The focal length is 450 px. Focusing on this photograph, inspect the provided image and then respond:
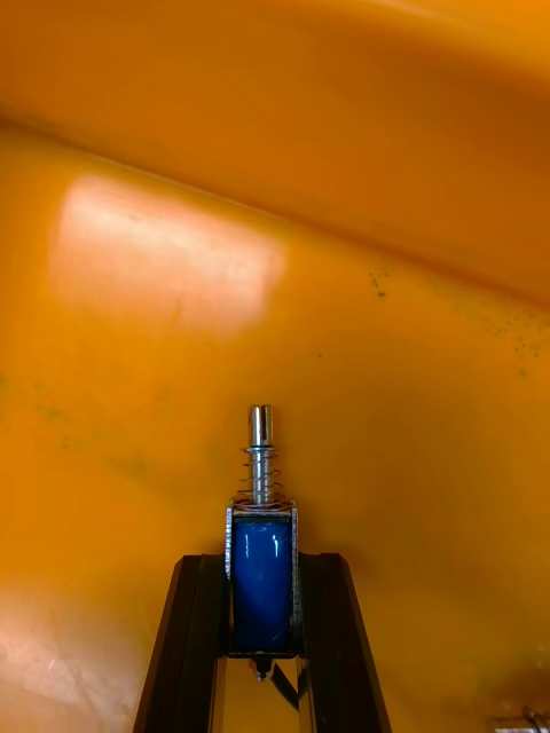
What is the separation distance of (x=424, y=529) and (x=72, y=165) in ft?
0.406

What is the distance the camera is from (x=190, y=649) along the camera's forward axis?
7.5 cm

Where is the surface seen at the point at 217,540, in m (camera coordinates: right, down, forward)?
(-0.012, 0.046, 0.111)

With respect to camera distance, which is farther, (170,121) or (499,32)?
(170,121)

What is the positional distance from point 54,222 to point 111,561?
86 millimetres

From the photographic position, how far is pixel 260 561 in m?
0.096

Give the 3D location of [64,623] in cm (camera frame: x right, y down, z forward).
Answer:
(-5.1, 6.9, 11.4)

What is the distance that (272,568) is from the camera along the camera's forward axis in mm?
96

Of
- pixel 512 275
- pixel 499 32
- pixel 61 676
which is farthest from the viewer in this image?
pixel 61 676

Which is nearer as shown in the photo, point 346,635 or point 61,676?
point 346,635

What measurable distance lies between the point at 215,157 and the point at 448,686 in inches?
5.27

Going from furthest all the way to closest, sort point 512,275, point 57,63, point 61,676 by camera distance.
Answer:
point 61,676 > point 512,275 > point 57,63

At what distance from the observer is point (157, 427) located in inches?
4.37

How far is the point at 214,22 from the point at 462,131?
0.101 ft

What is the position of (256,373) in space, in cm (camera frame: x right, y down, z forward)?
(-0.2, 0.4, 10.9)

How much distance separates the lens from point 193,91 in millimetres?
65

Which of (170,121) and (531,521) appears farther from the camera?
(531,521)

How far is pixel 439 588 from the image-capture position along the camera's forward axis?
4.29 inches

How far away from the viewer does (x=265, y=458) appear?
0.105m

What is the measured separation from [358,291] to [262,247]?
2.5 centimetres

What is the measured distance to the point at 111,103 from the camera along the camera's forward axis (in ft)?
0.258

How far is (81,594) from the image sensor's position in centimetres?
11.4

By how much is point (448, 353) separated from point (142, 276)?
0.249ft
